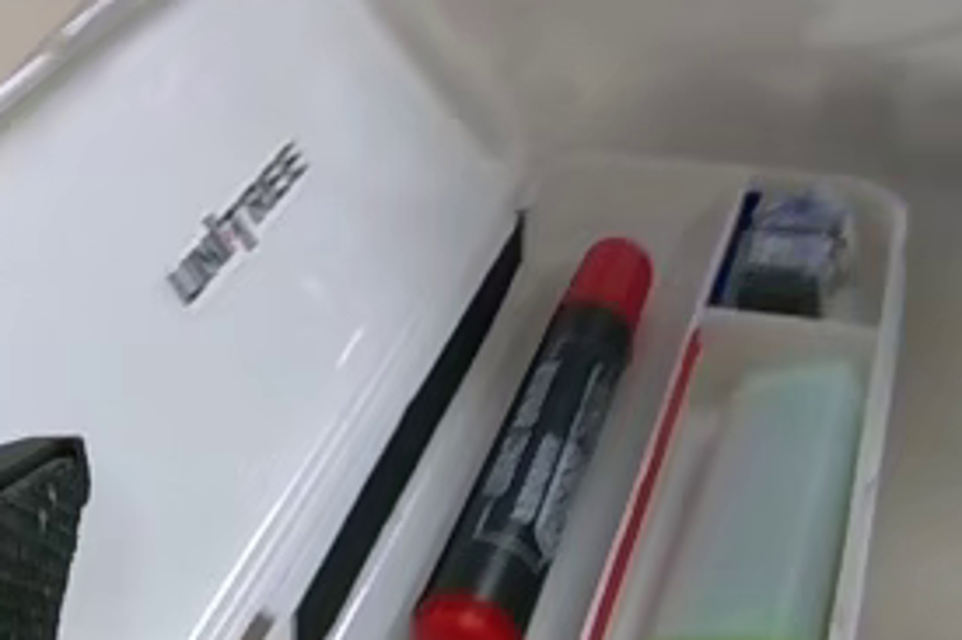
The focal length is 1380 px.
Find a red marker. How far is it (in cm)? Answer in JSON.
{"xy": [470, 624], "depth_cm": 21.7}
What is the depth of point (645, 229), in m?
0.34
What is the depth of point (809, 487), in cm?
24.0
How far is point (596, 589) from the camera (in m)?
0.24
